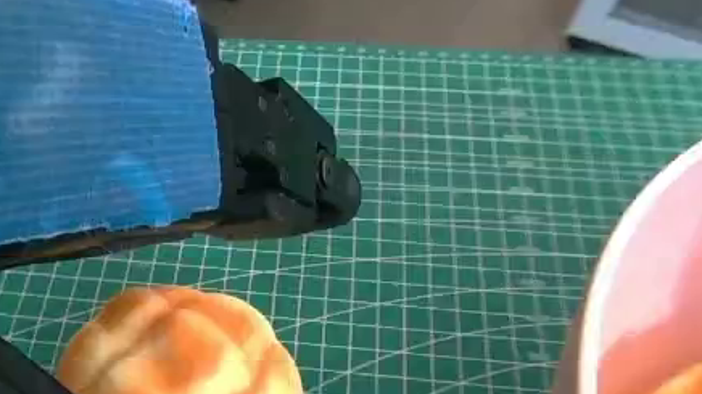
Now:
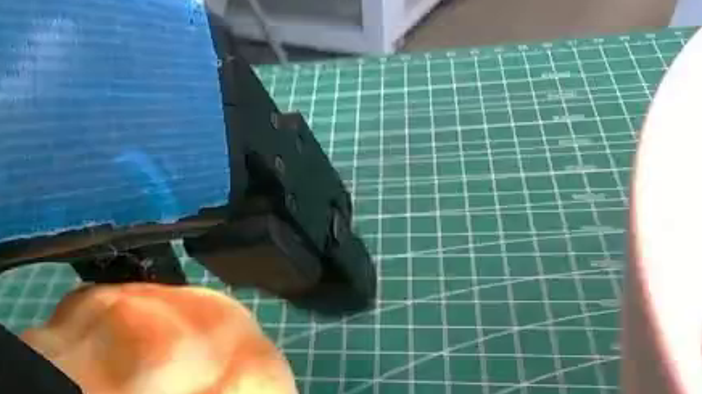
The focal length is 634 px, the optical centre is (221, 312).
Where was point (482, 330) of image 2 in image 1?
[433, 334]
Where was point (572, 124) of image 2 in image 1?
[518, 145]
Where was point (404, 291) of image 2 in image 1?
[374, 294]
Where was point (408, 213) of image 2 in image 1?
[378, 218]
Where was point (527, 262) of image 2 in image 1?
[472, 275]
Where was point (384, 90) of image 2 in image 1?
[361, 85]
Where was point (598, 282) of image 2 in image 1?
[525, 298]
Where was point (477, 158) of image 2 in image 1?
[438, 169]
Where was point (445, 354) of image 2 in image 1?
[403, 353]
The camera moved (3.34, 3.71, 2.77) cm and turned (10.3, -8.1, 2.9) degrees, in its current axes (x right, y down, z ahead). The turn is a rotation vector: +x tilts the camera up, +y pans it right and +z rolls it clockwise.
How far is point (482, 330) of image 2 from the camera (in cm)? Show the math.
Same point in image 1: (433, 334)
Lens distortion: small
Corrected for the turn = (433, 334) rotated by (-10.3, 8.1, -2.9) degrees = (549, 441)
Disparity in y = 441 − 330 = 111 px
Pixels from centre = 441 − 312 = 129 px
Depth = (focal length × move down − pixels from centre × move ahead) / disparity = (634 × 3.71 − 129 × 2.77) / 111 = (2352.14 − 357.33) / 111 = 1994.81 / 111 = 18.0 cm
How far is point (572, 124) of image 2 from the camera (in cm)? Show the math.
Same point in image 1: (518, 145)
Lens distortion: small
Corrected for the turn = (518, 145) rotated by (-10.3, 8.1, -2.9) degrees = (617, 237)
Disparity in y = 237 − 124 = 113 px
Pixels from centre = 237 − 312 = -75 px
Depth = (focal length × move down − pixels from centre × move ahead) / disparity = (634 × 3.71 − (-75) × 2.77) / 113 = (2352.14 − (-207.75)) / 113 = 2559.89 / 113 = 22.7 cm
